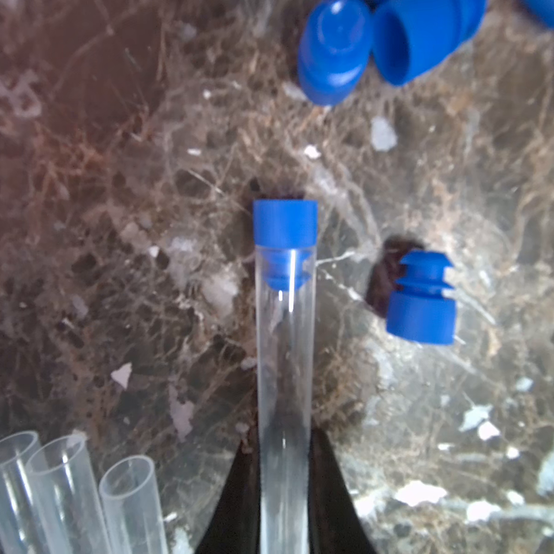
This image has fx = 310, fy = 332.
Between the blue stopper @ (421, 314) and the tube @ (129, 487), the lens is nearest to the blue stopper.
Taking its longest dimension, the blue stopper @ (421, 314) measures about 2.0 centimeters.
